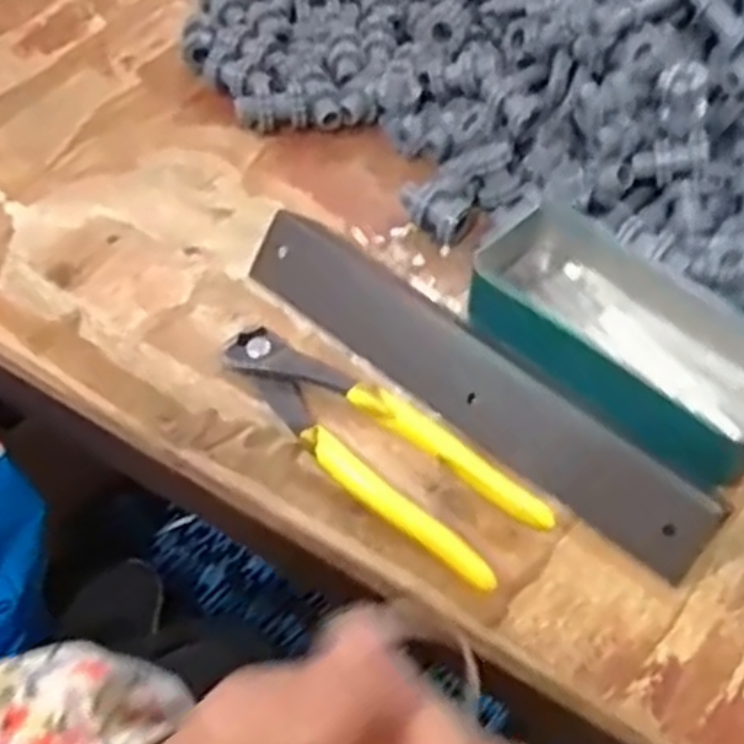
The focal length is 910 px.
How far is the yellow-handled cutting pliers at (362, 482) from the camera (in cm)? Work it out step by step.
Edge pixels: (265, 328), (533, 527)
Actual size parallel to the image plane ≈ 14.5 cm
Apparent size = √((533 - 265)² + (527 - 328)²) = 334 px
Distance from the camera = focal length × actual size / apparent size = 910 × 14.5 / 334 = 39.5 cm
